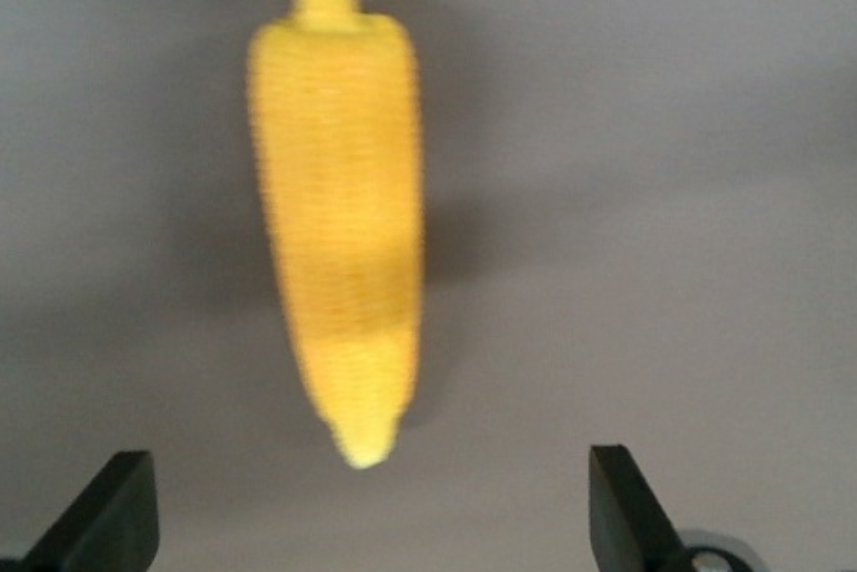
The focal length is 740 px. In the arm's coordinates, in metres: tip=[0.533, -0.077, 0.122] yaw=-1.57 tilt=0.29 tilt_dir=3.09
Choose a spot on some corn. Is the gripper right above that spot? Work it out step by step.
Corn: pixel (332, 69)
Going straight down, the gripper lands at: (392, 254)
Gap right in the picture ≈ -0.017 m
Gap up in the picture ≈ 0.064 m
Picture right, in the arm's axes = (cos(yaw), sin(yaw)) = (cos(-1.57), sin(-1.57)) = (0.001, -1.000)
Picture up, in the arm's axes = (-sin(yaw), cos(yaw)) = (1.000, 0.001)
Move = gap right × picture right + gap up × picture up = -0.017 × (0.001, -1.000) + 0.064 × (1.000, 0.001) = (0.064, 0.017) m
Goal = tip + move = (0.533, -0.077) + (0.064, 0.017) = (0.597, -0.060) m
Distance to move = √(0.064² + 0.017²) = 0.066 m
Lined up (within 0.02 m)? 0.066 ≥ 0.02, so no
